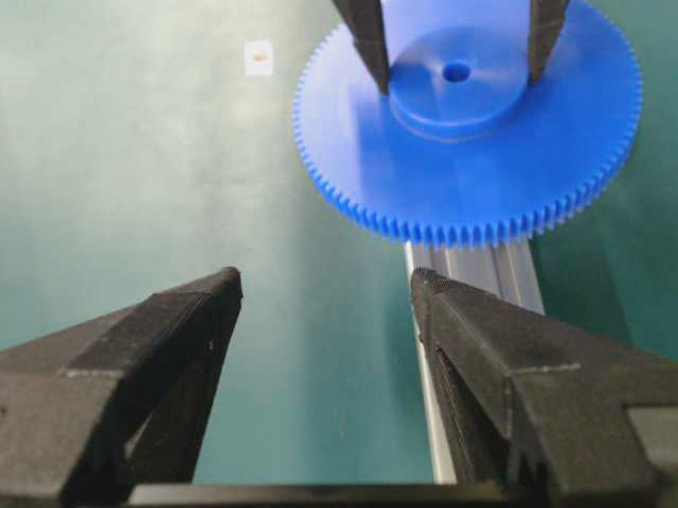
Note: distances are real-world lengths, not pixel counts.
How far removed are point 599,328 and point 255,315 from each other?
16.9 cm

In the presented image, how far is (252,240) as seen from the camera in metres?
0.379

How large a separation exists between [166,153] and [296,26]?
0.126 m

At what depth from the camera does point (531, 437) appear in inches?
3.44

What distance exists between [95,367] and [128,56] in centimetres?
42.2

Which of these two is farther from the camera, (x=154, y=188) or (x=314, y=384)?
(x=154, y=188)

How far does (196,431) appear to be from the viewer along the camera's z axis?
0.406 ft

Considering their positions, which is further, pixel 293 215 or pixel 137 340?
pixel 293 215

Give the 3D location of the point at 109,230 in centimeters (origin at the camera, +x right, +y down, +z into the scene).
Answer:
(-12.9, -1.9, 39.6)

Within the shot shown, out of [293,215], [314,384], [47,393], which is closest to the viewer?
[47,393]

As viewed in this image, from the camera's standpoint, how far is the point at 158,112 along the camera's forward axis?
0.437m

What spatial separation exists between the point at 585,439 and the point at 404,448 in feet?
0.796

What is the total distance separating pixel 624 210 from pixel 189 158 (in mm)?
248

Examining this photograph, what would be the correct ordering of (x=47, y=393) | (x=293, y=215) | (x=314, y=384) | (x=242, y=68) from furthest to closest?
(x=242, y=68), (x=293, y=215), (x=314, y=384), (x=47, y=393)

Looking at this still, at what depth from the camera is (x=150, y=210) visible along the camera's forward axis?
399 mm

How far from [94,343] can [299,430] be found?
0.235 m

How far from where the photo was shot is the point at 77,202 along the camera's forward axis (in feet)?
1.343

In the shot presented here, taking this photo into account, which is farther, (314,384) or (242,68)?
(242,68)

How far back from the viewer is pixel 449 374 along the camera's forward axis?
0.131 m

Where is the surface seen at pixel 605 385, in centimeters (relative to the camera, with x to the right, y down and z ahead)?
(3.3, 1.5, 8.4)

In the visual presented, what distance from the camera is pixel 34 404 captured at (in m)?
0.080

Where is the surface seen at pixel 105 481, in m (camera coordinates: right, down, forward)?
(-0.028, 0.027, 0.085)

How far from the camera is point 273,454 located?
319 mm
